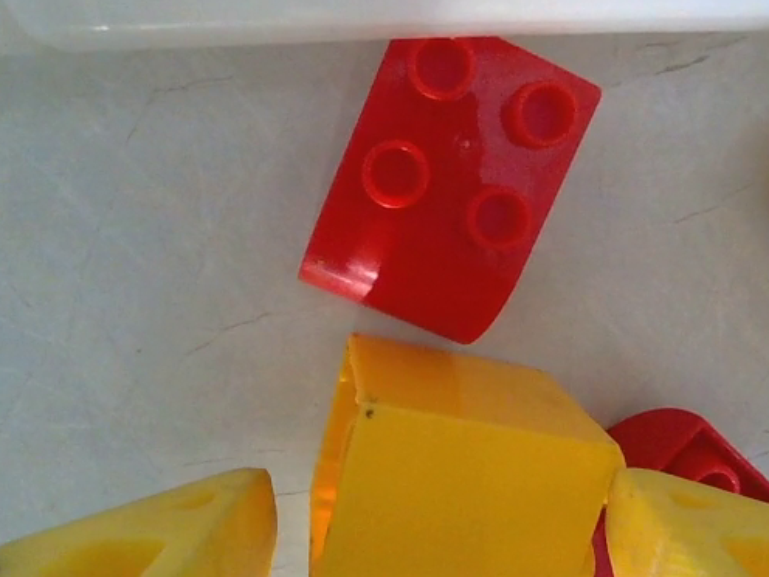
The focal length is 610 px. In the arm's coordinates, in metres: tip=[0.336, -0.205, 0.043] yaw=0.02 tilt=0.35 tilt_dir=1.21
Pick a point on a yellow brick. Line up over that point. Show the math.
Yellow brick: pixel (464, 472)
Going straight down, the gripper lands at: (441, 502)
Gap right in the image ≈ 0.001 m
Gap up in the image ≈ 0.010 m
Image right, in the arm's axes = (cos(yaw), sin(yaw)) = (cos(0.02), sin(0.02)) = (1.000, 0.020)
Image up, in the arm's axes = (-sin(yaw), cos(yaw)) = (-0.020, 1.000)
Move = gap right * image right + gap up * image up = 0.001 * (1.000, 0.020) + 0.010 * (-0.020, 1.000) = (0.001, 0.010) m
New position = tip + move = (0.336, -0.205) + (0.001, 0.010) = (0.337, -0.195) m
Distance to move = sqrt(0.001^2 + 0.010^2) = 0.010 m
Lined up to begin with (within 0.02 m)? 0.010 < 0.02, so yes
